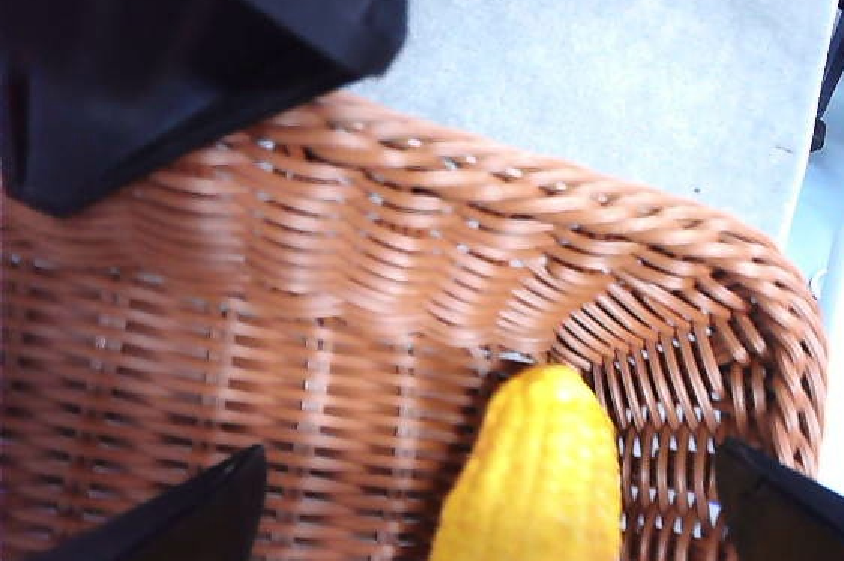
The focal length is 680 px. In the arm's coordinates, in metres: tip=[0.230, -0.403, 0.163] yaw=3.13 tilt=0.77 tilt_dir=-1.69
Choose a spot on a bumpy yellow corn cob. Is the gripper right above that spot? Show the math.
Bumpy yellow corn cob: pixel (524, 542)
Going straight down, the gripper lands at: (477, 495)
Offset right in the picture ≈ 0.010 m
Offset up in the picture ≈ -0.011 m
Picture right, in the arm's axes = (cos(yaw), sin(yaw)) = (cos(3.13), sin(3.13)) = (-1.000, 0.012)
Picture up, in the arm's axes = (-sin(yaw), cos(yaw)) = (-0.012, -1.000)
Move = offset right × picture right + offset up × picture up = 0.010 × (-1.000, 0.012) + (-0.011) × (-0.012, -1.000) = (-0.010, 0.011) m
Target = tip + move = (0.230, -0.403) + (-0.010, 0.011) = (0.220, -0.392) m
Distance to move = √((-0.010)² + 0.011²) = 0.015 m
Lined up (within 0.02 m)? 0.015 < 0.02, so yes
